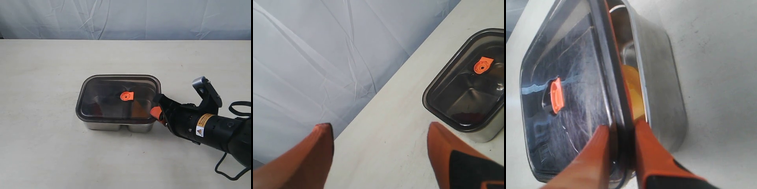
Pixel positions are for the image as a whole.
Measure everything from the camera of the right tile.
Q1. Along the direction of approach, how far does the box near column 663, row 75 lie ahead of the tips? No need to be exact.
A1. Approx. 6 centimeters

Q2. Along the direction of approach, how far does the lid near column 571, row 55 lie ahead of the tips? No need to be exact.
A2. Approx. 7 centimeters

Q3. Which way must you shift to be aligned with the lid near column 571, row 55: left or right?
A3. Left

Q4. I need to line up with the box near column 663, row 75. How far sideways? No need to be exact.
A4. Right 3 centimeters

